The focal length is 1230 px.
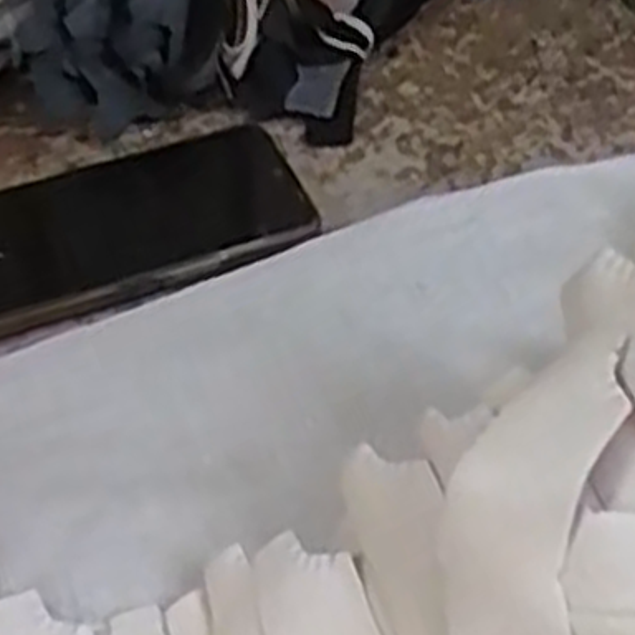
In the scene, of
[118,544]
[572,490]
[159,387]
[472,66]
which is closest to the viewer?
[572,490]

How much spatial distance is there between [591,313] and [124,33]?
0.28 meters

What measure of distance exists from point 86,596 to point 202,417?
0.07 metres

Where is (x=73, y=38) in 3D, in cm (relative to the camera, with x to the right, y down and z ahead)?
(-10.2, -11.6, 50.8)

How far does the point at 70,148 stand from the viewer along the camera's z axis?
0.53 meters

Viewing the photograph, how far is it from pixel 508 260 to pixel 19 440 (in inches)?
7.10

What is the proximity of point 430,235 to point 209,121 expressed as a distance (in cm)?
14.9

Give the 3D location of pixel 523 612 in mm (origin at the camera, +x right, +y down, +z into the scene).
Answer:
(45, 65, 274)

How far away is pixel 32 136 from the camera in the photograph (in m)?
0.53

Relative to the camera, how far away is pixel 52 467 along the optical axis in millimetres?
387

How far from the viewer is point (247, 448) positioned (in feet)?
1.30

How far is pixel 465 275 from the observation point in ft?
1.43

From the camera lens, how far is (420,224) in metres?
0.45

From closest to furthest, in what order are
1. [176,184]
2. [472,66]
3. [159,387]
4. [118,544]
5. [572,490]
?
1. [572,490]
2. [118,544]
3. [159,387]
4. [176,184]
5. [472,66]

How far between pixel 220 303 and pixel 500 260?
0.330ft

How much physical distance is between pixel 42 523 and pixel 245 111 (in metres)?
0.24

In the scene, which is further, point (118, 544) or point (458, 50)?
point (458, 50)

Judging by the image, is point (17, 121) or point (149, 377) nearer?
point (149, 377)

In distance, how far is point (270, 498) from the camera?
0.39 metres

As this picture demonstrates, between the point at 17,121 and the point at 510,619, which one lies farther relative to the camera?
the point at 17,121

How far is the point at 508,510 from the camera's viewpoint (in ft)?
0.91

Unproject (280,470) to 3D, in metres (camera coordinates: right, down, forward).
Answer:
(-0.012, 0.049, 0.394)

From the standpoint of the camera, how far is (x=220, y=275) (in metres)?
0.44
